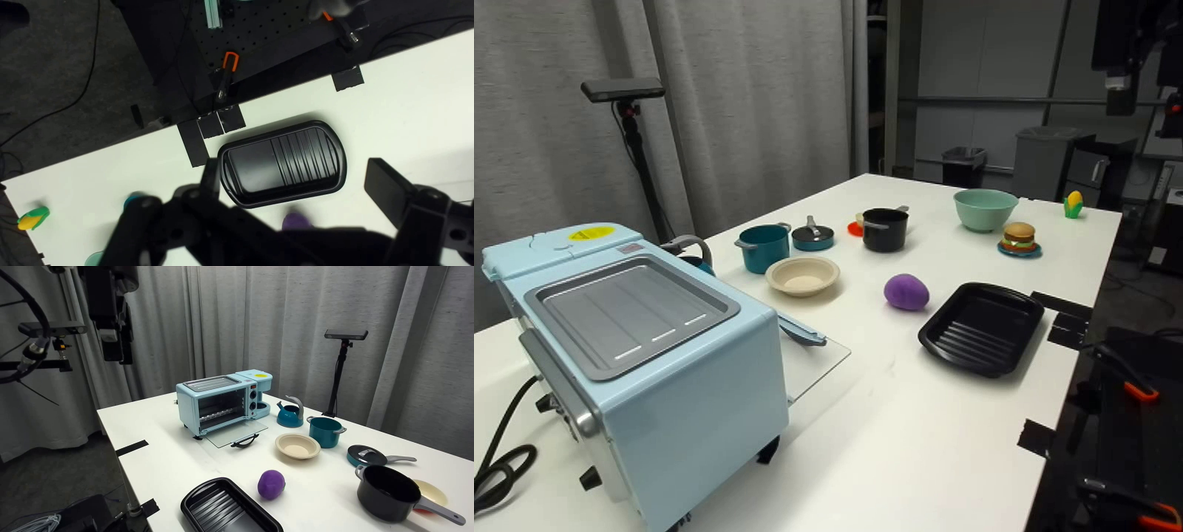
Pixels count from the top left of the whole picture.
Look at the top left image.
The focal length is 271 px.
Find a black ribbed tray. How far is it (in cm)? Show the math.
Position in the image: (283, 162)
Edges: (275, 130), (289, 201)
Size in the image = √((289 − 275)² + (201 − 130)²) = 72 px
Actual size ≈ 15.2 cm
Distance from the camera = focal length × actual size ÷ size in the image = 271 × 15.2 ÷ 72 = 57.2 cm
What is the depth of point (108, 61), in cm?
154.9
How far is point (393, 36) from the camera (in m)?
1.090
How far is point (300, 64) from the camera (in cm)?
80.7
